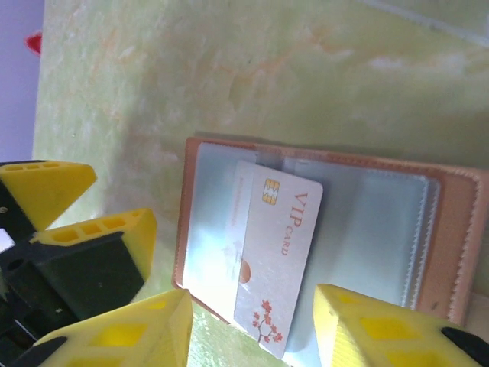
Work out how much the end effector should move sideways and vertically to point at the card holder at (x=451, y=238). (in inches)
Answer: 2.8 to the right / 0.4 up
Is the silver VIP credit card at (x=279, y=259) further left than the gripper is?
Answer: No.
If the hand keeps moving straight where it points, how far until the fingertips are level with the card holder at (x=451, y=238)? (in inches)
Answer: 0.7
How far must I push the gripper forward so the fingertips line up with the silver VIP credit card at (x=279, y=259)? (in inches)
Answer: 2.0
